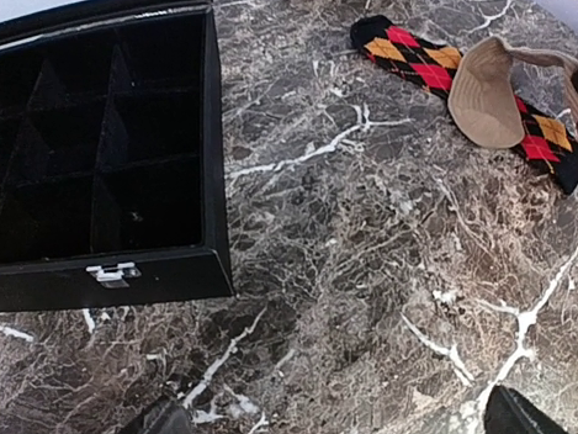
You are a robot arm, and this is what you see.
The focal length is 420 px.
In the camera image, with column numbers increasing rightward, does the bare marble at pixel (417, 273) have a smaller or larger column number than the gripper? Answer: larger
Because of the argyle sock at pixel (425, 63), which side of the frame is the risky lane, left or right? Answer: right
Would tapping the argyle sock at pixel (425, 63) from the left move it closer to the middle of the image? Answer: no
